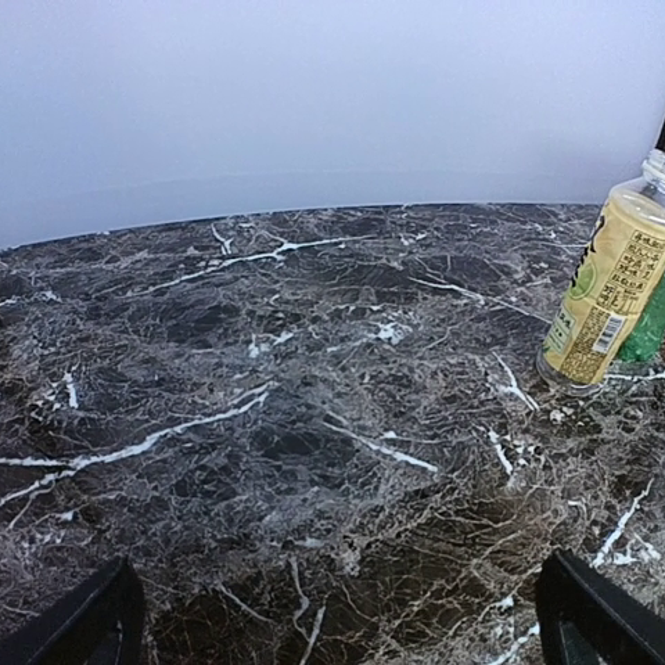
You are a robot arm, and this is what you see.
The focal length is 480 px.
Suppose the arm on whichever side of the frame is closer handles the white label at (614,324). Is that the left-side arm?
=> no
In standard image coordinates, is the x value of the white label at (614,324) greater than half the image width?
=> yes
